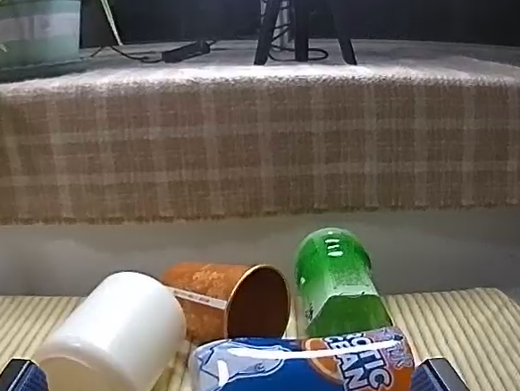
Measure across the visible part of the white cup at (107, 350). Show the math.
Real span ≈ 6.7 cm
Endpoints: (69, 317), (152, 389)
Span in the image = √((152 − 69)² + (389 − 317)²) = 110 px
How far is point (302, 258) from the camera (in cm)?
45.7
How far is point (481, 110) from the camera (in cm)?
46.9
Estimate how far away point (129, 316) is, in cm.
33.4
